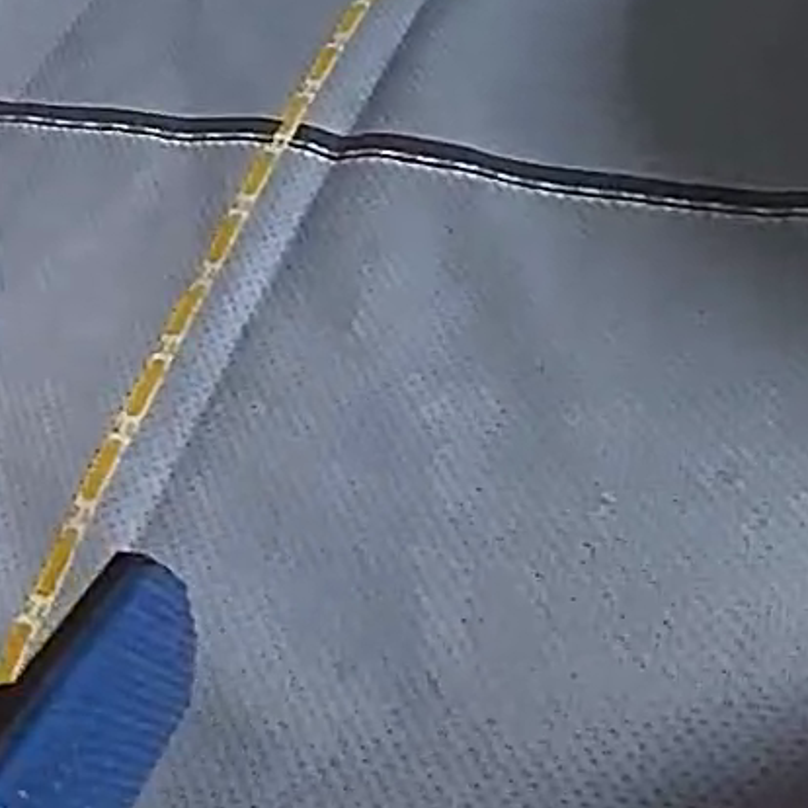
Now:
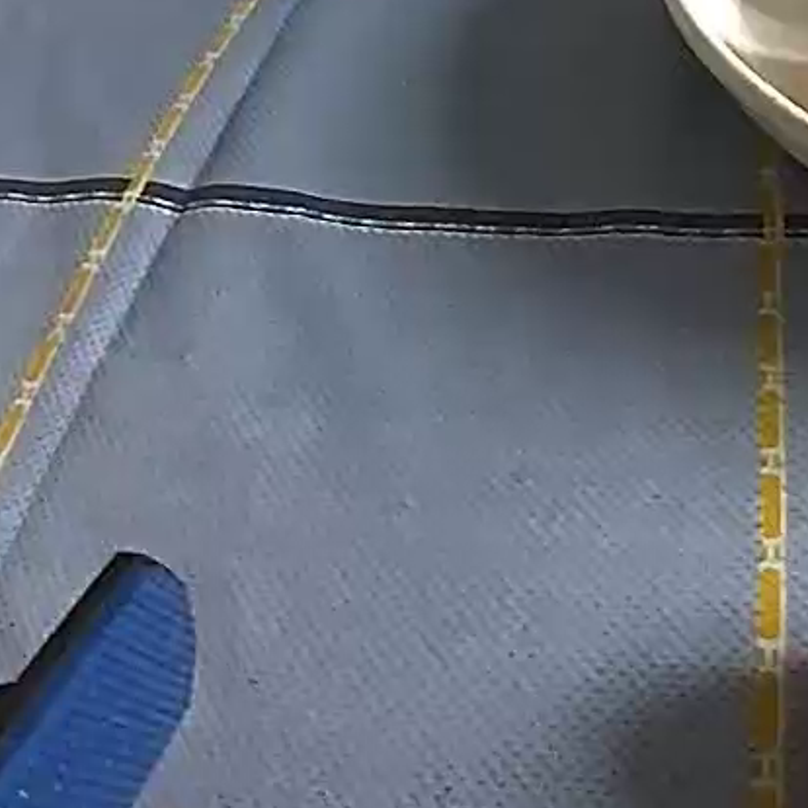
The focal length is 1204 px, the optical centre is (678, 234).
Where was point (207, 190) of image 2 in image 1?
[367, 139]
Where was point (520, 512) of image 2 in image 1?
[727, 513]
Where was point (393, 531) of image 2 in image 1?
[589, 527]
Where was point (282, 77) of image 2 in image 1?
[446, 23]
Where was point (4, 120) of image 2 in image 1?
[139, 49]
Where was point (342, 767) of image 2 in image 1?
[536, 787]
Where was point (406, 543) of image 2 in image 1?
[604, 541]
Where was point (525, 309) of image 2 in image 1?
[724, 292]
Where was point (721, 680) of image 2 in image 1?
out of view
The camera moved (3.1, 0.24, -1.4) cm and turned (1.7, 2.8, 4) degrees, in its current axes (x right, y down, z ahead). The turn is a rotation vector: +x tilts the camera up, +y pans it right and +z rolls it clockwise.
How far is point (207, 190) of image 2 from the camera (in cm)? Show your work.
Match in image 1: (367, 139)
Lens distortion: too large to triangulate
Depth ≈ 28.3 cm
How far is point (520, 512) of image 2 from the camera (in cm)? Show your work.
Match in image 1: (727, 513)
Lens distortion: small
With the camera's turn undone = (727, 513) rotated by (-1.7, -2.8, -4) degrees = (689, 548)
Disparity in x = 689 - 520 = 169 px
Pixels from centre = 689 - 678 = 11 px
Depth = (focal length * move right - pixels from centre * move ahead) / disparity = (1204 * 3.1 - 11 * (-1.4)) / 169 = (3732.4 - (-15.4)) / 169 = 3747.8 / 169 = 22.2 cm
